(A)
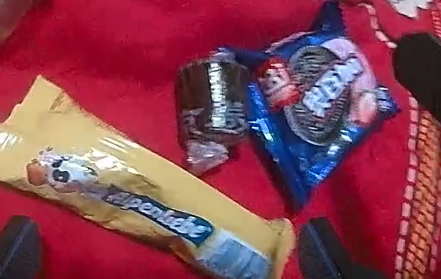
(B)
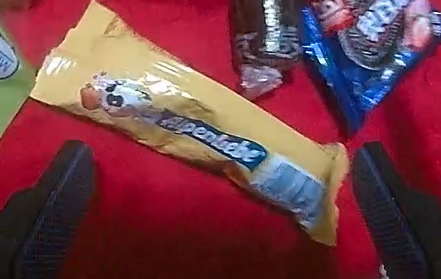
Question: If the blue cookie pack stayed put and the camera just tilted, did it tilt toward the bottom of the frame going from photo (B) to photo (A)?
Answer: No.

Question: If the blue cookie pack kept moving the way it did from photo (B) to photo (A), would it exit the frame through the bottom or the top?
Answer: The bottom.

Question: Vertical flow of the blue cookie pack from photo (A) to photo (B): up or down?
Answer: Up.

